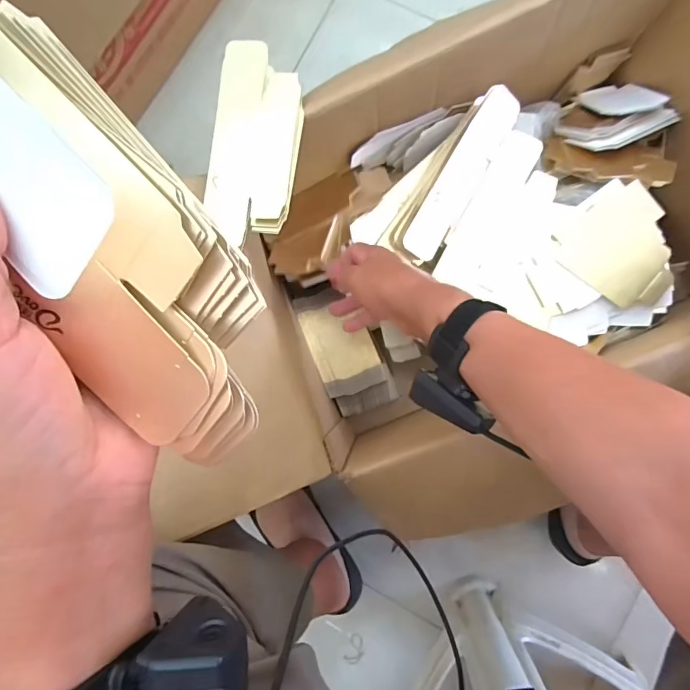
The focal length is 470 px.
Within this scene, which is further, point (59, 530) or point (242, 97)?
point (242, 97)

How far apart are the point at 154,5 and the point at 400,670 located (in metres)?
0.98

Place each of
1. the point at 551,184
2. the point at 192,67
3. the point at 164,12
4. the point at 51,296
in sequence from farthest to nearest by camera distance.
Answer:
the point at 192,67 > the point at 164,12 > the point at 551,184 > the point at 51,296

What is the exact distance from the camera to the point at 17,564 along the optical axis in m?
0.15

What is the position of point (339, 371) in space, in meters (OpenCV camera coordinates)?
(-0.006, 0.034, 0.602)

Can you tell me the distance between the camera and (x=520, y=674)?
494 millimetres

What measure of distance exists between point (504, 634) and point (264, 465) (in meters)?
0.38

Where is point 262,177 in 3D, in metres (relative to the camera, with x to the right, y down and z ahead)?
(-0.078, -0.159, 0.442)

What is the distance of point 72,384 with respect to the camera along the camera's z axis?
0.556 ft

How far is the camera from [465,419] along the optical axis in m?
0.37

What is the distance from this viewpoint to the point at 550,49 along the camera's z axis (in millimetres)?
522

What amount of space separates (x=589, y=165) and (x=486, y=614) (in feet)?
1.80

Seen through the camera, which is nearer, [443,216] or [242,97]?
[242,97]

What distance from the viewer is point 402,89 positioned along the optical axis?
0.48 metres

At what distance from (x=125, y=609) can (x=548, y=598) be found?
2.161 feet

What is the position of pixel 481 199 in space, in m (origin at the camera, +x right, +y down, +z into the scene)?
(0.154, -0.164, 0.525)

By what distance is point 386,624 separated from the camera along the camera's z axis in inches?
27.04

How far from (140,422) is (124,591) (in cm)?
6.4

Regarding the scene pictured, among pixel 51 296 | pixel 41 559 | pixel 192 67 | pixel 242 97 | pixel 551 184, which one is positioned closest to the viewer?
pixel 41 559

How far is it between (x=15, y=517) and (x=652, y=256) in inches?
22.77

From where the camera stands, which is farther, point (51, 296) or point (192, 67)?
point (192, 67)

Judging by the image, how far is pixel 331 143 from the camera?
1.639ft

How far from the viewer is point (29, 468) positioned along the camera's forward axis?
149 millimetres
